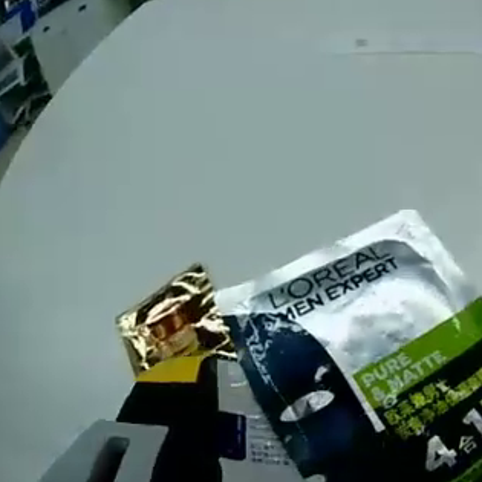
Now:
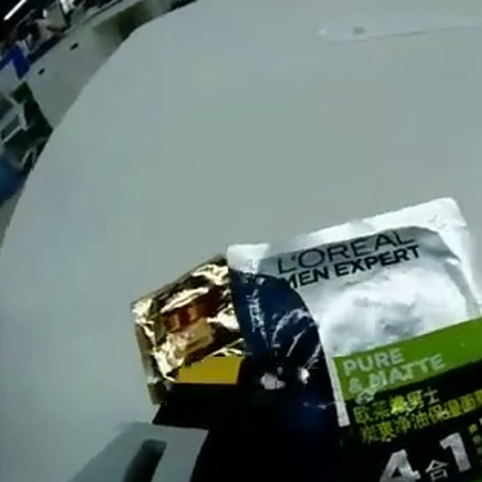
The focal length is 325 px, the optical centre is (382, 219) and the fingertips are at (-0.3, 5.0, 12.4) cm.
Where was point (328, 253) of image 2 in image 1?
[314, 279]
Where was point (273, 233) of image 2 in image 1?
[254, 251]
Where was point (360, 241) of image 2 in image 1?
[340, 262]
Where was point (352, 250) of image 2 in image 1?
[336, 272]
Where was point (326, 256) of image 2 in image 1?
[314, 283]
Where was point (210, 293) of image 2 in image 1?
[192, 300]
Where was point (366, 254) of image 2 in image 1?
[350, 274]
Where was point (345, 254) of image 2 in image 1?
[331, 278]
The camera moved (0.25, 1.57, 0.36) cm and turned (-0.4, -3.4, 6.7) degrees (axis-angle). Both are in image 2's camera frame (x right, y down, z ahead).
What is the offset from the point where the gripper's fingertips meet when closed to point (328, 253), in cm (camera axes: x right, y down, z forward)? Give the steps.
In image 1: (314, 279)
Lens distortion: too large to triangulate
Estimated depth ≈ 14.5 cm
Right of the camera = (x - centre x) × depth / focal length = (328 - 382) × 14.5 / 325 = -2.4 cm
Down from the camera = (y - centre y) × depth / focal length = (253 - 219) × 14.5 / 325 = 1.5 cm
From the fingertips = (right, down, depth) - fingertips = (-2.4, 1.5, 14.5) - (-0.3, 5.0, 12.4) = (-2.1, -3.5, 2.1) cm
Between the fingers? no
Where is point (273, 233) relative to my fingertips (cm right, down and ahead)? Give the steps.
In image 1: (254, 251)
Lens distortion: too large to triangulate
Estimated depth ≈ 16.1 cm
Right of the camera ≈ -5.7 cm
Down from the camera ≈ 0.7 cm
From the fingertips = (right, down, depth) - fingertips = (-5.7, 0.7, 16.1) - (-0.3, 5.0, 12.4) = (-5.4, -4.3, 3.7) cm
Between the fingers? no
